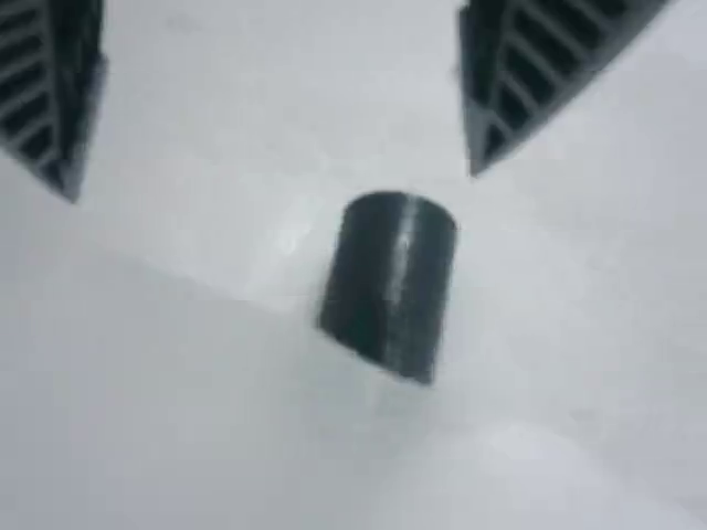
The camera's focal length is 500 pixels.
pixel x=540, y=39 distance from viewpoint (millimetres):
68
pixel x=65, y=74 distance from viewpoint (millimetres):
77
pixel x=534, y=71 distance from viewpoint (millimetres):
71
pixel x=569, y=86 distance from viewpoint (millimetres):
69
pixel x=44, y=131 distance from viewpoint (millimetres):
84
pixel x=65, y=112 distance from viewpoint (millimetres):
81
